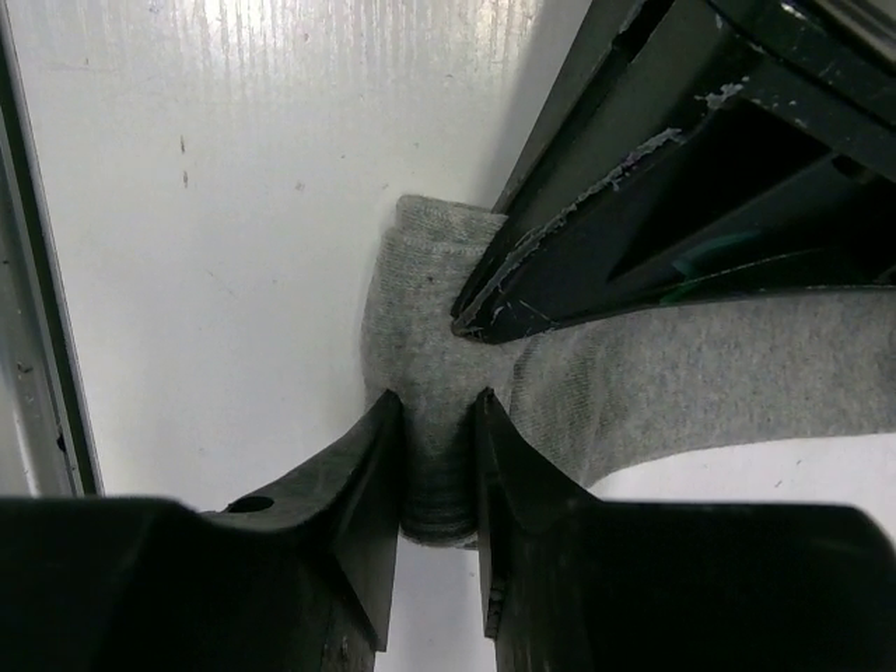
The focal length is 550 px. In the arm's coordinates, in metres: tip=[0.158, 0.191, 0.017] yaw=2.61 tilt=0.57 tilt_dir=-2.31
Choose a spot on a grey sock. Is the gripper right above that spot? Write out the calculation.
Grey sock: pixel (608, 395)
Spot straight below the gripper: (439, 401)
Gap right in the image ≈ 0.050 m
Gap up in the image ≈ -0.004 m
Image right, in the arm's axes = (cos(yaw), sin(yaw)) = (cos(2.61), sin(2.61)) = (-0.862, 0.507)
Image up, in the arm's axes = (-sin(yaw), cos(yaw)) = (-0.507, -0.862)
Move = gap right × image right + gap up × image up = 0.050 × (-0.862, 0.507) + (-0.004) × (-0.507, -0.862) = (-0.041, 0.029) m
Goal = tip + move = (0.158, 0.191) + (-0.041, 0.029) = (0.117, 0.220) m
Length of the move = √((-0.041)² + 0.029²) = 0.050 m
Lined up (within 0.02 m)? 0.050 ≥ 0.02, so no
